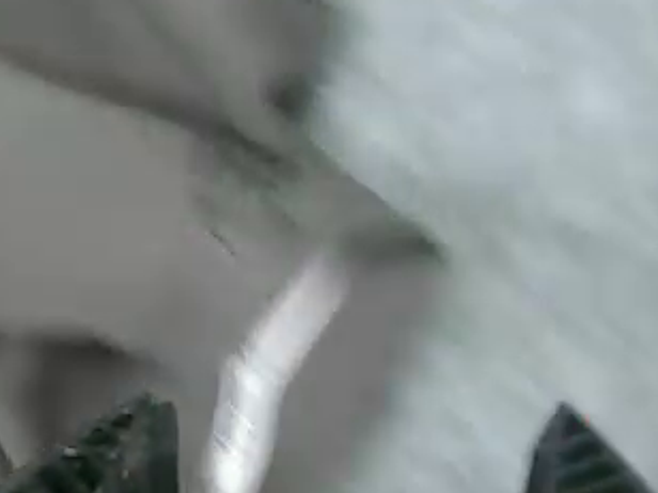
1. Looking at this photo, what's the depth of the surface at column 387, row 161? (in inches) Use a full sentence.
The surface at column 387, row 161 lies at roughly 8.1 in from the camera.
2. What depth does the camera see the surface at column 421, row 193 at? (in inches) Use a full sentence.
The surface at column 421, row 193 is at a depth of 8.2 in.
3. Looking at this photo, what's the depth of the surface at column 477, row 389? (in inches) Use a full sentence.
The range from the camera to the surface at column 477, row 389 is 8.8 in.
